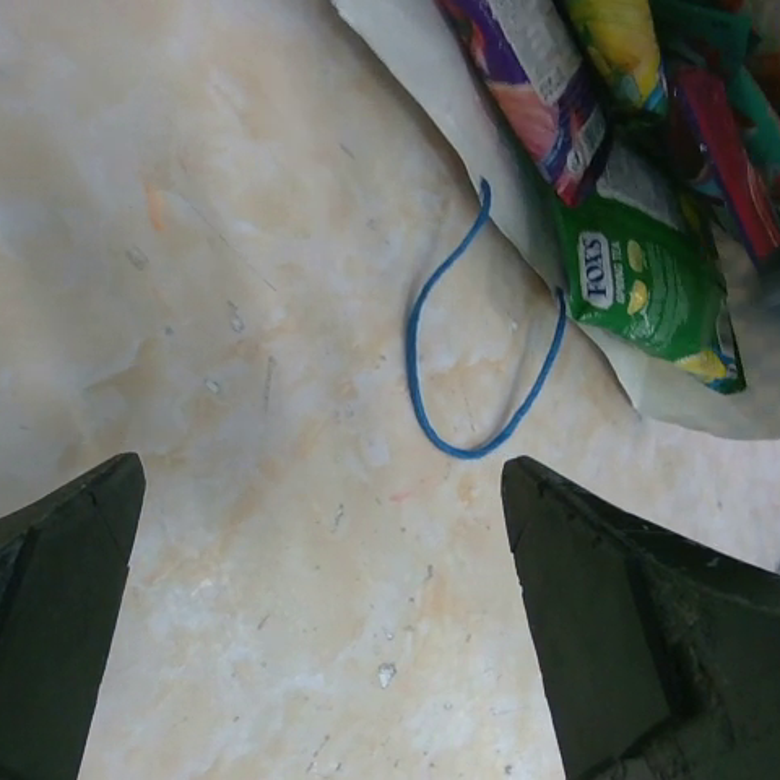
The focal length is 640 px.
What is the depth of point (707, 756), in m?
0.07
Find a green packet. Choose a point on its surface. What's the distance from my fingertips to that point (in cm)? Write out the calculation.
Where the fingertips would meet: at (322, 473), depth ≈ 14.9 cm
Green packet: at (644, 280), depth ≈ 31.5 cm
Forward = object depth - fingertip depth = 31.5 - 14.9 = 16.6 cm
Right of the fingertips ≈ 16.2 cm
Down from the fingertips ≈ -7.5 cm
Distance = √(forward² + right² + down²) = √(16.6² + 16.2² + (-7.5)²) = 24.4 cm
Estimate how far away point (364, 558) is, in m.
0.24
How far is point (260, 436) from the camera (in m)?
0.22
